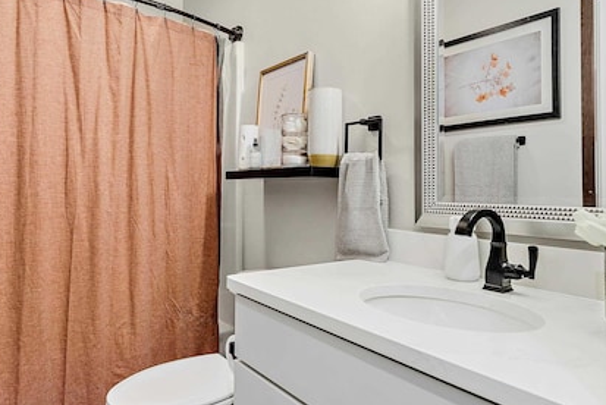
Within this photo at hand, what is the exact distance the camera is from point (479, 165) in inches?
47.4

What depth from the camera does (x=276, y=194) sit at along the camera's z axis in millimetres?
1921

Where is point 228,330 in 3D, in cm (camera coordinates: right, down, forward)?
(-37, 62, 218)

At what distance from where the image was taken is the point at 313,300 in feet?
3.08

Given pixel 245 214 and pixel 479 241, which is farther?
pixel 245 214

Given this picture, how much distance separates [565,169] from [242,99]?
1538mm

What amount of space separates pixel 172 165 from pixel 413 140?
109 cm

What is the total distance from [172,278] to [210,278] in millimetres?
192

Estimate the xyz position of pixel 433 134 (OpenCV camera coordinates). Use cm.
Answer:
(37, -20, 128)

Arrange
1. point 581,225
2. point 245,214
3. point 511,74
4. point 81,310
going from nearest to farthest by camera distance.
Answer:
point 581,225, point 511,74, point 81,310, point 245,214

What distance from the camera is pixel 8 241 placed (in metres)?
1.57

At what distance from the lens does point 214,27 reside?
81.7 inches

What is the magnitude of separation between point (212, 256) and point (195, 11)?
57.7 inches

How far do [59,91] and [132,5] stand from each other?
108 cm

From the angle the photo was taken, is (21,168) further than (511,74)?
Yes

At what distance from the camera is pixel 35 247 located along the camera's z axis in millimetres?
1619

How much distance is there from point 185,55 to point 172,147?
44cm

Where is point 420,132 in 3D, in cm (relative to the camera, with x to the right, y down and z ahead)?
(34, -21, 131)

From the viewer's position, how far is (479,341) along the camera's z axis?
70cm

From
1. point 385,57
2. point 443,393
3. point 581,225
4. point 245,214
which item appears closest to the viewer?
point 443,393

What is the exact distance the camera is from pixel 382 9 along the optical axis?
1.41 meters

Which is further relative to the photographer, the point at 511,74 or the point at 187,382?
the point at 187,382

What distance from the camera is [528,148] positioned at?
43.4 inches
